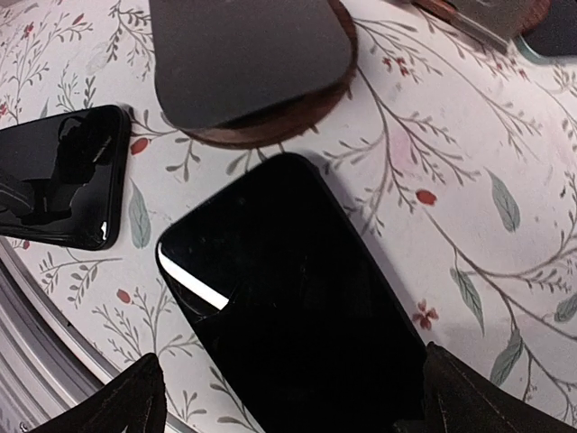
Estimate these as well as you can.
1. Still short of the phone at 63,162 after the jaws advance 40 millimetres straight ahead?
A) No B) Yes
B)
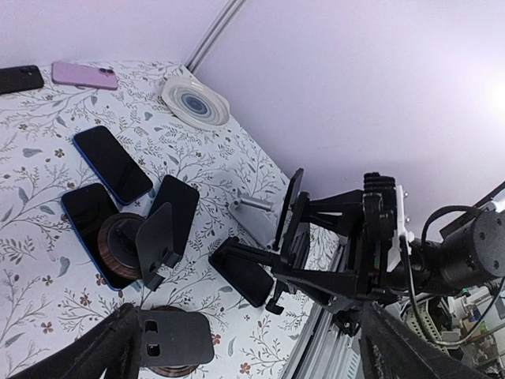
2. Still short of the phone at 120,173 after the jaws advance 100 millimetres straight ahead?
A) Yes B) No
A)
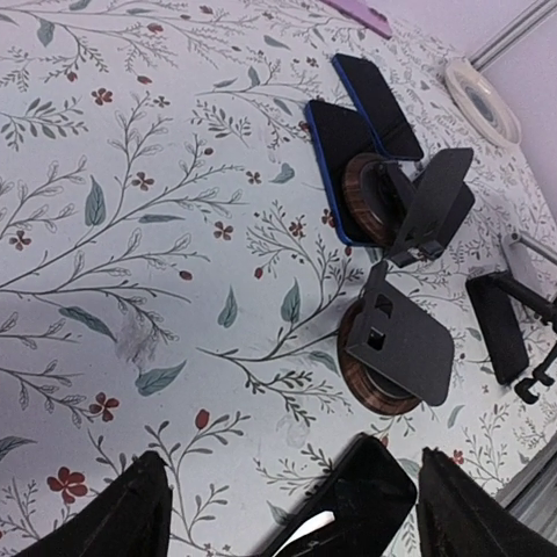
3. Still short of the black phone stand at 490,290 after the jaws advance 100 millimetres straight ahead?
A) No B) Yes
B)
